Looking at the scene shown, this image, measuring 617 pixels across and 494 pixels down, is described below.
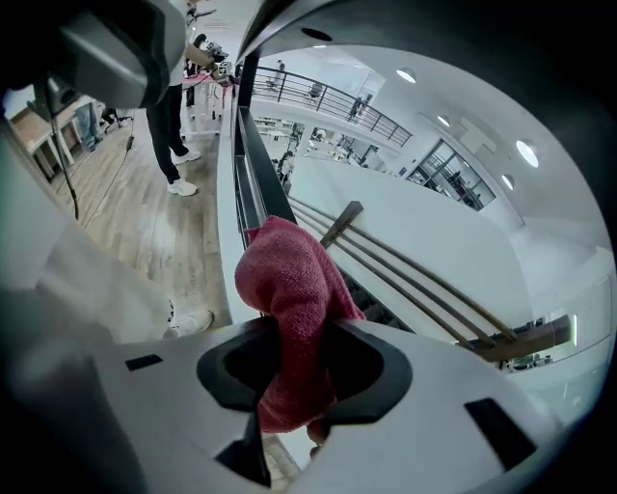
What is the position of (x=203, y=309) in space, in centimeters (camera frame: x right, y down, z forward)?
(-58.6, 37.7, 71.7)

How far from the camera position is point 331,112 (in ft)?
13.478

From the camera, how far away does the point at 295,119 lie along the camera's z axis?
3809mm

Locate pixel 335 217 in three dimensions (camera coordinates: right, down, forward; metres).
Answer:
(0.528, -0.456, 2.411)

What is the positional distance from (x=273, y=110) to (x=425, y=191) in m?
4.583

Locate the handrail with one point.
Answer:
(254, 163)

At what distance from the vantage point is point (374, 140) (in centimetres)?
521.1

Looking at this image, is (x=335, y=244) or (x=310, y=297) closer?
(x=310, y=297)

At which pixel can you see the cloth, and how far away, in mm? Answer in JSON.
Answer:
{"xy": [288, 288], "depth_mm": 90}

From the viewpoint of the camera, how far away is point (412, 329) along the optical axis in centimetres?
132.4

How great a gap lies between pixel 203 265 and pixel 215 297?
0.225 meters

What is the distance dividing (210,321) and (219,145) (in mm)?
1830

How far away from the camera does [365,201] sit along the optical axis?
6.028 feet

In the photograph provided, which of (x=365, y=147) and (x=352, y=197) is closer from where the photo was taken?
(x=352, y=197)

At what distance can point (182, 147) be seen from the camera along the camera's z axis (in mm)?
1083

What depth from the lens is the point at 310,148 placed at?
5440 millimetres

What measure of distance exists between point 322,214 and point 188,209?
2.150 m

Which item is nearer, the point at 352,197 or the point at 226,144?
the point at 226,144

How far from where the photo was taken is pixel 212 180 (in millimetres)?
1211
